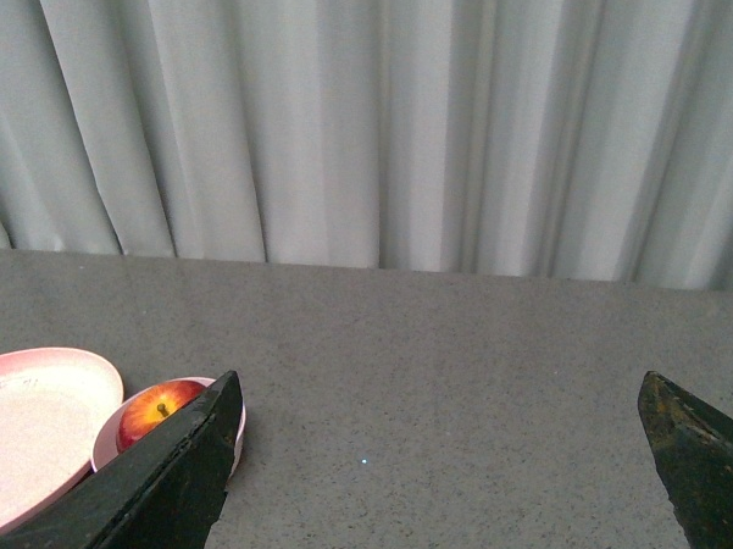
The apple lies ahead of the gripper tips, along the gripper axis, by 0.213 meters.
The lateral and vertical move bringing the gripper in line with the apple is 0.194 meters left and 0.216 meters down.
